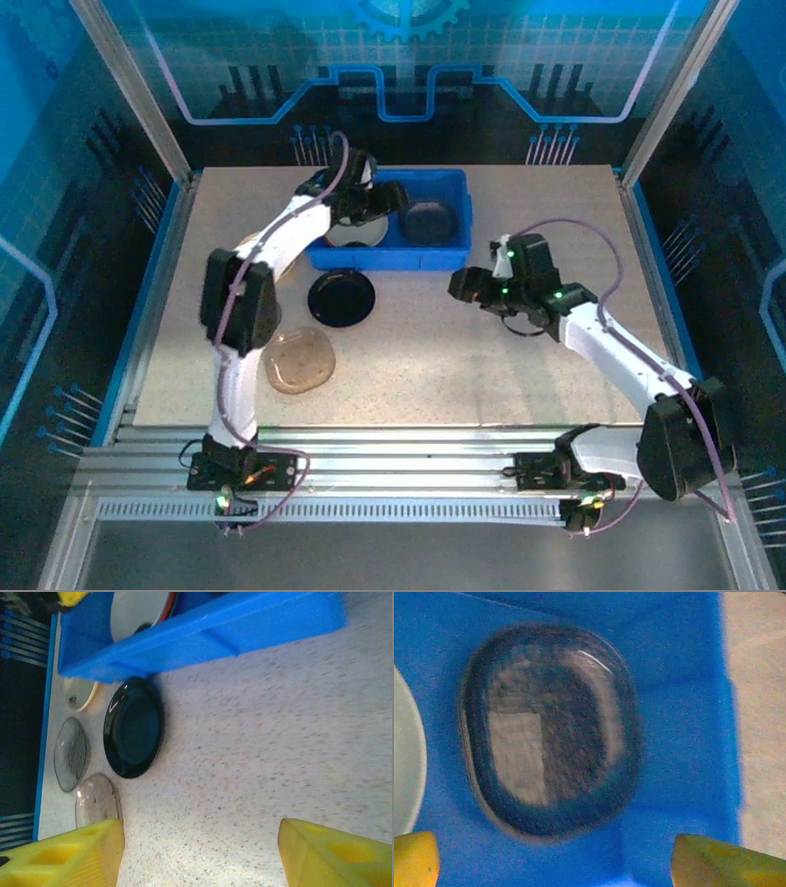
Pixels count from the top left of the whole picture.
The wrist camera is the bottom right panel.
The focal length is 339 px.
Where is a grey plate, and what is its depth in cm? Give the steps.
Location: (549, 733)
Edge pixels: (542, 623), (558, 840)
Span in the image = √((558 − 542)² + (840 − 623)²) = 218 px
Physical span ≈ 14.3 cm
Depth = focal length × physical span / span in the image = 339 × 14.3 / 218 = 22.2 cm
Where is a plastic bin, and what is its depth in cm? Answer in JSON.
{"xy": [662, 597], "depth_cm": 23.7}
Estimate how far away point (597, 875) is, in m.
0.264
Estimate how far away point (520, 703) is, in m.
0.228
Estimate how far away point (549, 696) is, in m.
0.240
